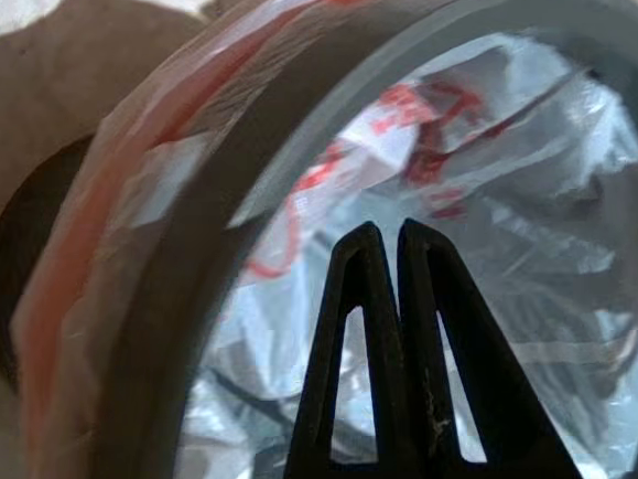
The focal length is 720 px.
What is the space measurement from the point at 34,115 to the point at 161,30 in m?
0.10

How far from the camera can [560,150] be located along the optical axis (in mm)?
224

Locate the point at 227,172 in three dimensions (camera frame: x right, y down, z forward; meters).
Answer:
(-0.015, -0.011, 0.120)

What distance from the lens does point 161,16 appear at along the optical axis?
0.45 m

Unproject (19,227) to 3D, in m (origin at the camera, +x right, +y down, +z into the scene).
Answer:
(-0.164, -0.006, 0.393)

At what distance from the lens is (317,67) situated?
0.13 metres

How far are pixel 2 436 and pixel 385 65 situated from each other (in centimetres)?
37.3

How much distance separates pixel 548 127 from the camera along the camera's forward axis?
0.22 meters

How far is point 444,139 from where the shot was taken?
0.22m

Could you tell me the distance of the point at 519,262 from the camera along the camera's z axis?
0.23m

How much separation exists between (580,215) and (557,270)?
0.02m

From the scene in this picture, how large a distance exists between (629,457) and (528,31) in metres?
0.15

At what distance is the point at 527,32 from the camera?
16.6 centimetres

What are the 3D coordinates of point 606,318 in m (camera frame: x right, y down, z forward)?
(0.092, 0.026, 0.228)

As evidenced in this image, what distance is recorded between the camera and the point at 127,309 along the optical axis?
120 mm

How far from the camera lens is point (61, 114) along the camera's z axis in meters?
0.42

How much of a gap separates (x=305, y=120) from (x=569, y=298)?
139 mm
